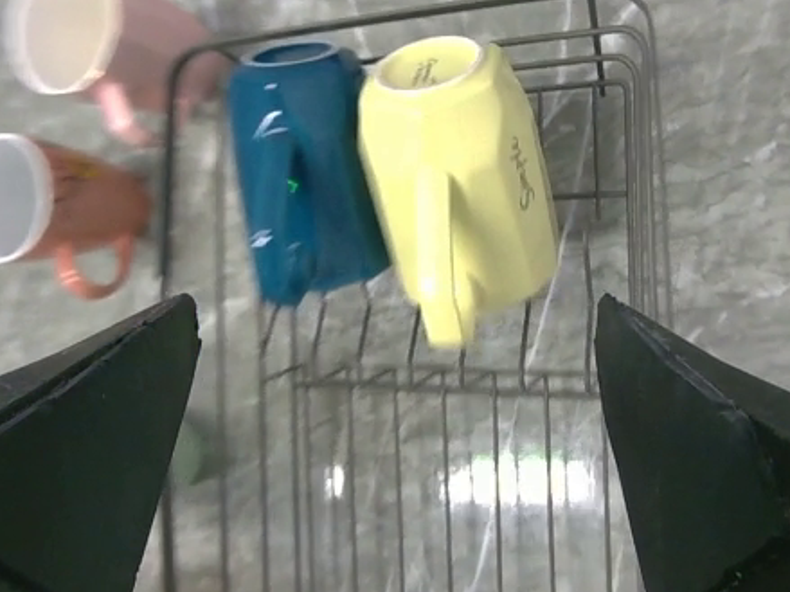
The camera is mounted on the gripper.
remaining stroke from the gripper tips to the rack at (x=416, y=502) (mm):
69
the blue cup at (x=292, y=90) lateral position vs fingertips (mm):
left: 53
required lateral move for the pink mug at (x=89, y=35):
left
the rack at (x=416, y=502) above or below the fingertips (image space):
below
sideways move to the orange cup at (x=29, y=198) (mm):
left: 250
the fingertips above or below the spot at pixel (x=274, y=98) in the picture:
below
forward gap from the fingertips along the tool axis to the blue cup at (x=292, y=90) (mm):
174
